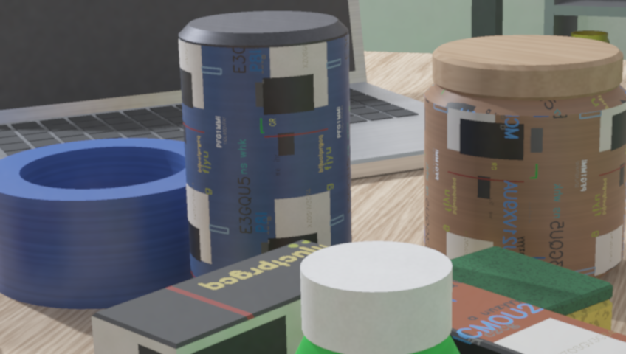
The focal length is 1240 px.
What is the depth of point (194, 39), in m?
0.465
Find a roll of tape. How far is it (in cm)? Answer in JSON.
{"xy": [94, 226], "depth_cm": 51.7}
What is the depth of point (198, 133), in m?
0.473
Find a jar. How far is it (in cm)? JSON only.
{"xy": [527, 150], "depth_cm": 51.1}
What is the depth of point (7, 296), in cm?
54.3
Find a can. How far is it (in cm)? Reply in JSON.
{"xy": [265, 133], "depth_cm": 46.1}
